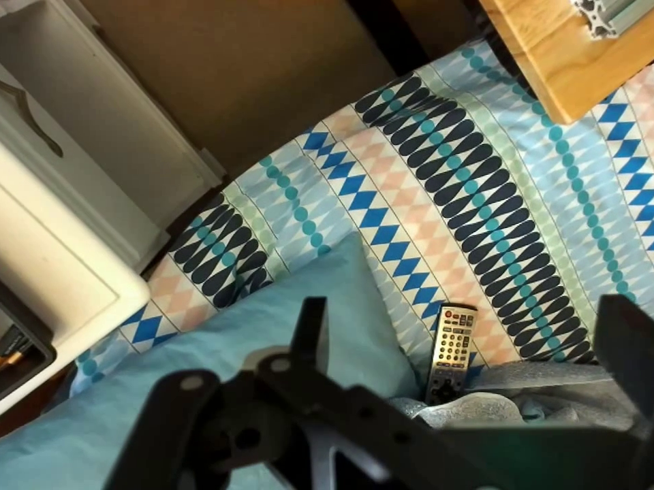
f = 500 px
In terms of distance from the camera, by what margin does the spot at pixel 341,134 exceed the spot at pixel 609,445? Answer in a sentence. The depth of the spot at pixel 341,134 exceeds that of the spot at pixel 609,445 by 0.570 m.
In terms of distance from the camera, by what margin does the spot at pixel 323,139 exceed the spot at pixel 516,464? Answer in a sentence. The depth of the spot at pixel 323,139 exceeds that of the spot at pixel 516,464 by 0.578 m.
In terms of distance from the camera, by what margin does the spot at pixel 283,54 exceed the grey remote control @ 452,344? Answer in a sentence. The depth of the spot at pixel 283,54 exceeds that of the grey remote control @ 452,344 by 0.490 m.
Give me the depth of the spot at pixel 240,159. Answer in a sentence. The spot at pixel 240,159 has a depth from the camera of 1.194 m.
